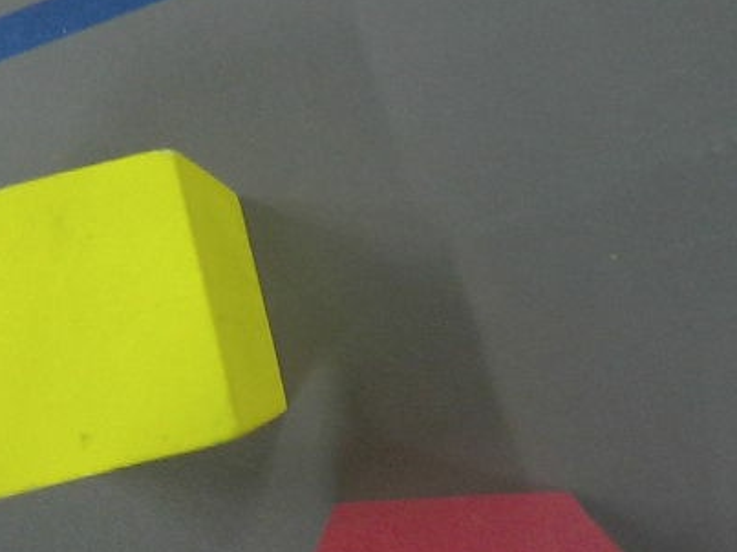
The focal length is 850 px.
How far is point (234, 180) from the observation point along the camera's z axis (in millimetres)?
192

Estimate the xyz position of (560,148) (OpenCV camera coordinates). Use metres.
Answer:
(0.043, -0.029, 0.188)

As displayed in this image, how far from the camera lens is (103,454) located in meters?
0.138

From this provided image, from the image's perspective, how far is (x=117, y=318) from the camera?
140 mm

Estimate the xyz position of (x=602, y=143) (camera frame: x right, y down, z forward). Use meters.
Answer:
(0.052, -0.030, 0.188)

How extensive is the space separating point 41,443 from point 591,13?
0.143 m

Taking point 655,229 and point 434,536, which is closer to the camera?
point 434,536

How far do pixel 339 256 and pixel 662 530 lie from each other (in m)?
0.092

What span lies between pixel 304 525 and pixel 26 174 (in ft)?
0.330

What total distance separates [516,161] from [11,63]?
118mm

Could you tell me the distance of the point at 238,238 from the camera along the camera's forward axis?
17.9cm

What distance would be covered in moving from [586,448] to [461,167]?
0.067 metres

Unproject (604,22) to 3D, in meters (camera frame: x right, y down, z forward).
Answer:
(0.054, -0.057, 0.188)

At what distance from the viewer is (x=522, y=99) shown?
18.9 centimetres

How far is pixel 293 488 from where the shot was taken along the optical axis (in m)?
0.189

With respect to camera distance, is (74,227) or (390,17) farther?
(390,17)

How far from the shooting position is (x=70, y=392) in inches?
5.48

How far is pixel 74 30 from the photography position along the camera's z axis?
0.639ft

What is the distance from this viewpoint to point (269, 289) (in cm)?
19.1

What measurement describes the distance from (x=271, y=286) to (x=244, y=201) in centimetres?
2.0
